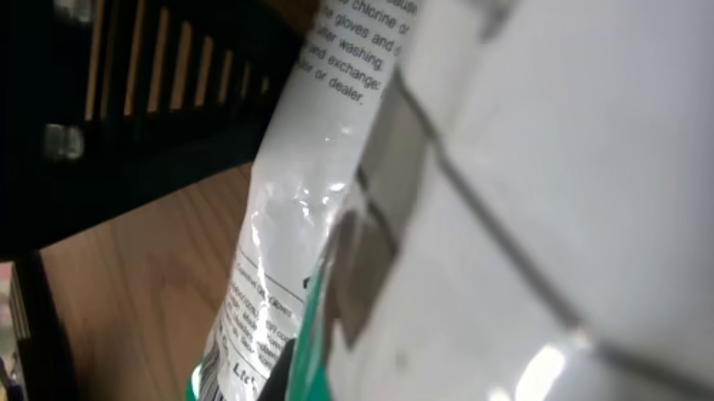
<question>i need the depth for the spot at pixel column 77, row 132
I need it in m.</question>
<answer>I'd estimate 0.066 m.</answer>
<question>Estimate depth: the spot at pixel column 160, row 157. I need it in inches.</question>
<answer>It's 3.1 in away.</answer>
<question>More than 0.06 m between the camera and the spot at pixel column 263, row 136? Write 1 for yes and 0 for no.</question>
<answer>1</answer>
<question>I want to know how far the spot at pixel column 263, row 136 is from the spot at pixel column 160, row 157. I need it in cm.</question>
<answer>Best guess: 3.0 cm.</answer>
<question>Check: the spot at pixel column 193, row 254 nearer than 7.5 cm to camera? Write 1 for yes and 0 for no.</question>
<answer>0</answer>
